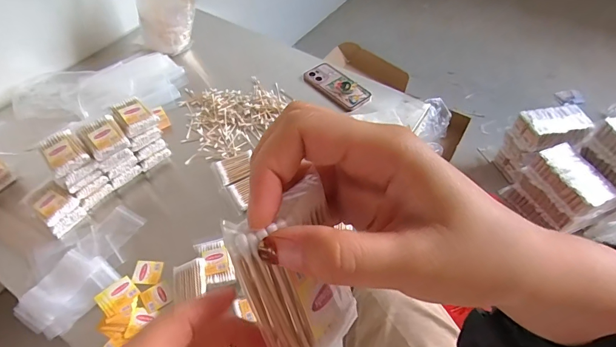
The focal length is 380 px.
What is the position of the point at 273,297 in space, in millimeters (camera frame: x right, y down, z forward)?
(-15, 53, 162)

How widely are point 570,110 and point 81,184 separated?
1319 mm

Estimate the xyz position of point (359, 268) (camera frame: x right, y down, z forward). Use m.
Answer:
(0.019, 0.034, 0.138)

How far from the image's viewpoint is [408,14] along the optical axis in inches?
76.71

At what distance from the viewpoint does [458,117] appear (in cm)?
132.3

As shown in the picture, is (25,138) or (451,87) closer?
(25,138)

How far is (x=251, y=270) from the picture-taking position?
0.511 ft

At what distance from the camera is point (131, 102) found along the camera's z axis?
0.682 m

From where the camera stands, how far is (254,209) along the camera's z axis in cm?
15.2

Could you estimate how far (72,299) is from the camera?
0.580m

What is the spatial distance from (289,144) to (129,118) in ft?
1.956

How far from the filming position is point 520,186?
3.861ft

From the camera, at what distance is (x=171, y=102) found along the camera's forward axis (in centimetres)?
83.1

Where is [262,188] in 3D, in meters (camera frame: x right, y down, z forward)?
(-0.018, 0.006, 0.152)

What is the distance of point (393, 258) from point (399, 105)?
2.462 feet

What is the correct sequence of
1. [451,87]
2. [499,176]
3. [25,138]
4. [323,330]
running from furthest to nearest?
[451,87]
[499,176]
[25,138]
[323,330]

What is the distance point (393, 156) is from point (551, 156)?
1.114 meters

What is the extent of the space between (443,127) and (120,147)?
3.291 ft

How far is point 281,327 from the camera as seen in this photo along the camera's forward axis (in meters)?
0.165

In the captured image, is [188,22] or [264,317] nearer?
[264,317]

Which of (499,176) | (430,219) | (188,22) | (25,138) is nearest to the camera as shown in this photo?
(430,219)

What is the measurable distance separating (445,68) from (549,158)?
90.7cm

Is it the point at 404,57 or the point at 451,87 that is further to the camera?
the point at 404,57
